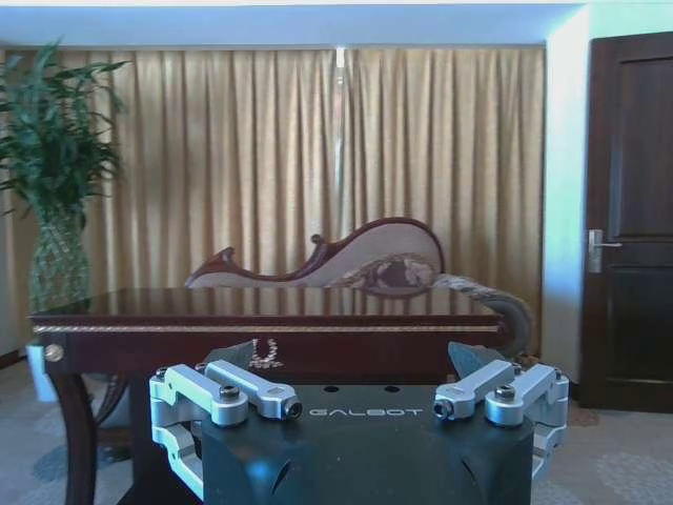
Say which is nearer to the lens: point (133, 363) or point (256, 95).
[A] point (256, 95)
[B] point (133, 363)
[B] point (133, 363)

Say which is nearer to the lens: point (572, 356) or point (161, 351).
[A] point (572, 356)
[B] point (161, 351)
[B] point (161, 351)

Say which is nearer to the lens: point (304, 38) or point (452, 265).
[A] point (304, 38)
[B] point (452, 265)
[A] point (304, 38)

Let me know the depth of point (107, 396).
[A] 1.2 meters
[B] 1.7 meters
[B] 1.7 meters

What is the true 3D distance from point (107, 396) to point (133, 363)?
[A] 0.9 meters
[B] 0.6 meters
[A] 0.9 meters

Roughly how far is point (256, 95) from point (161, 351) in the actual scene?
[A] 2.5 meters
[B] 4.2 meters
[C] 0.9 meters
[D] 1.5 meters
[A] 2.5 meters

